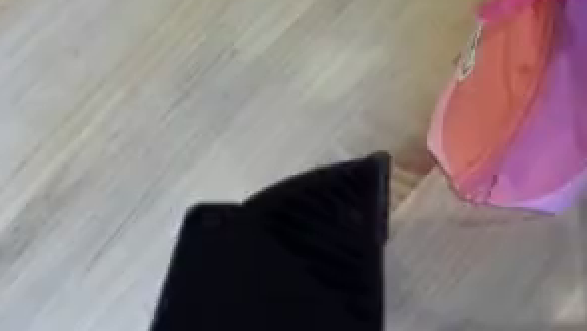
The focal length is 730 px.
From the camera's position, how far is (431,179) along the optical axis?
1.184ft

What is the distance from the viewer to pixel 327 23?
15.06 inches

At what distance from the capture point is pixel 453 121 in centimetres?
32.7

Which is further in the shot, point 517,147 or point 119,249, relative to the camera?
point 119,249

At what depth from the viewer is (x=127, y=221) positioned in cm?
37.8

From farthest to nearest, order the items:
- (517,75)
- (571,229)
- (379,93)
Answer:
(379,93), (571,229), (517,75)

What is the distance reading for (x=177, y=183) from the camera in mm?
378

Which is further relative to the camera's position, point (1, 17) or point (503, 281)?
point (1, 17)

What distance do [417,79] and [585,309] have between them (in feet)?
0.46

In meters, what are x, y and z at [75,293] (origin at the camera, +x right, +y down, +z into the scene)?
(-0.104, 0.062, 0.375)

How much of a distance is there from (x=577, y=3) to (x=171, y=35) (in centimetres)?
21.0

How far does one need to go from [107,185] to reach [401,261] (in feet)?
0.50

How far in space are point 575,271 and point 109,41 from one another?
0.27 metres

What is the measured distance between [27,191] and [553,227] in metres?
0.26

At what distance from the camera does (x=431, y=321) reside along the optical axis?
349 millimetres

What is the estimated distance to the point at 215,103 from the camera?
383 mm

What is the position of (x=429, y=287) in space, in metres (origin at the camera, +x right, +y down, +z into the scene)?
(0.066, 0.059, 0.352)

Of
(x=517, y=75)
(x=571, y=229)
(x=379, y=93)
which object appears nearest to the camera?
(x=517, y=75)

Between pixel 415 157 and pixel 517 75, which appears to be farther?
pixel 415 157

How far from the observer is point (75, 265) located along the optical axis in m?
0.38

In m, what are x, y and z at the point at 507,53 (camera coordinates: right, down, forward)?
(0.089, -0.046, 0.292)

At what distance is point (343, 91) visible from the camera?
375 mm

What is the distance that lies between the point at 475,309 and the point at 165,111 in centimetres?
18.5
